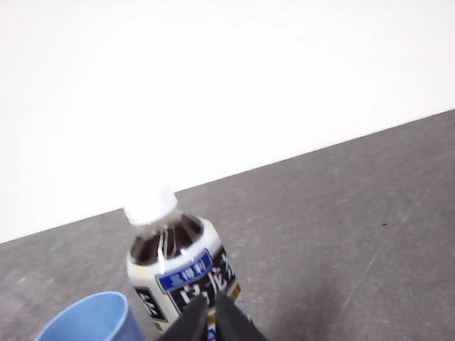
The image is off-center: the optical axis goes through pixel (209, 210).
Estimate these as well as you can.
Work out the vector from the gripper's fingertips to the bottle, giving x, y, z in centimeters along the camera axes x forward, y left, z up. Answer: (9.8, 1.8, 0.1)
